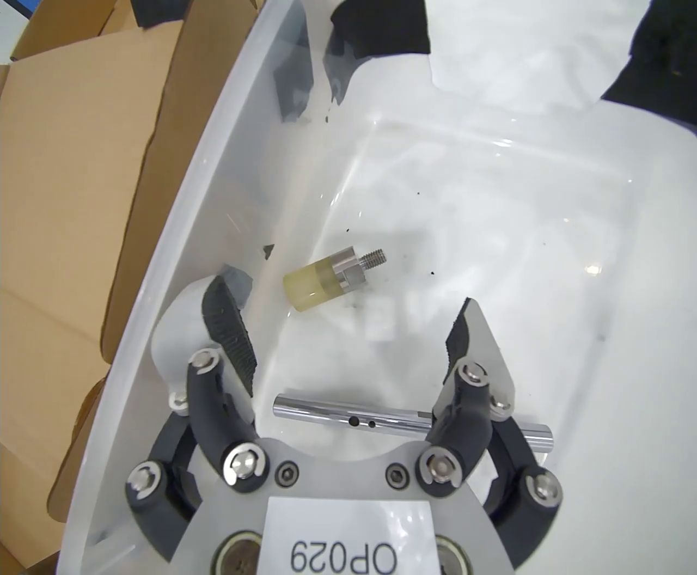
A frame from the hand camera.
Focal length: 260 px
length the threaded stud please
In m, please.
That's around 0.064 m.
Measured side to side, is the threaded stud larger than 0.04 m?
Nope.
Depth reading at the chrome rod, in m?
0.153 m or so.
